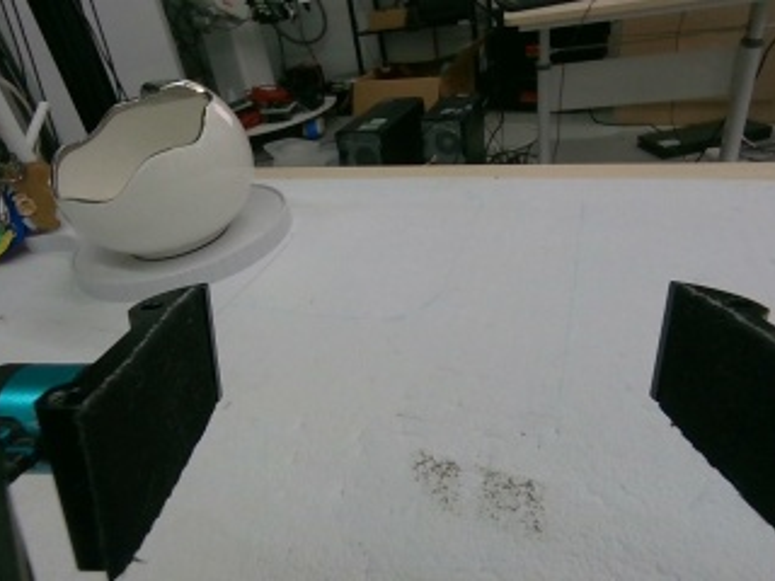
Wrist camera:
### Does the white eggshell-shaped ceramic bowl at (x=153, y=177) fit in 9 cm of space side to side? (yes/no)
no

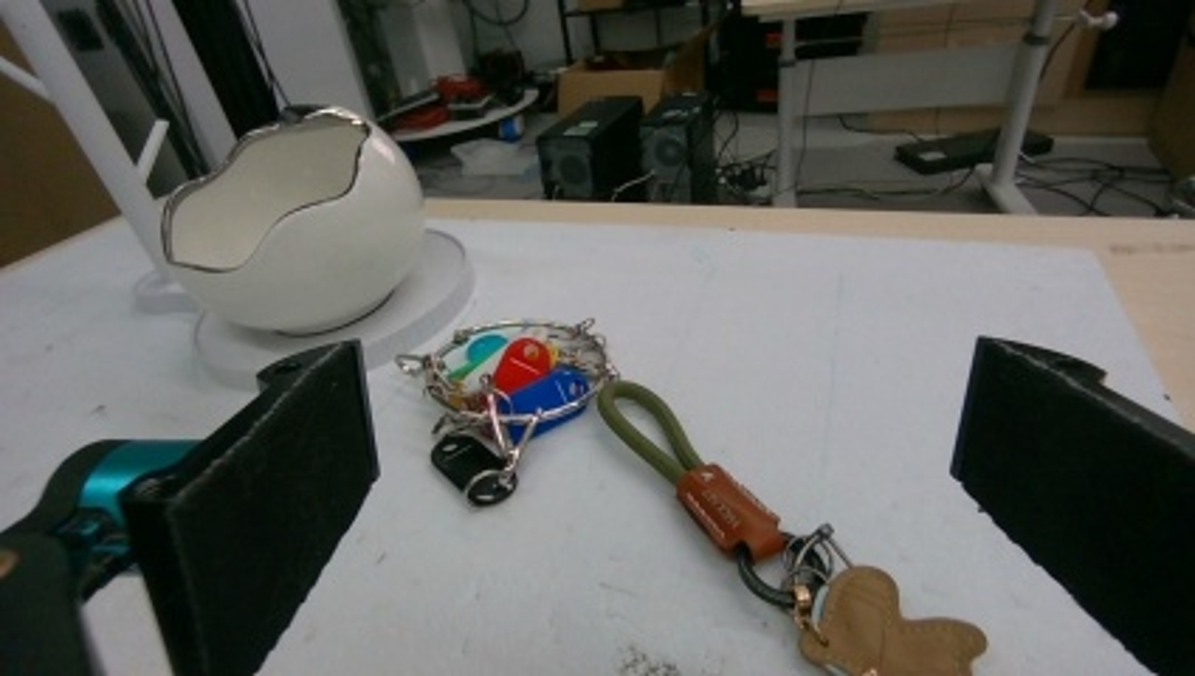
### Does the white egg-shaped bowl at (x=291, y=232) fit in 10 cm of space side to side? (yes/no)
no

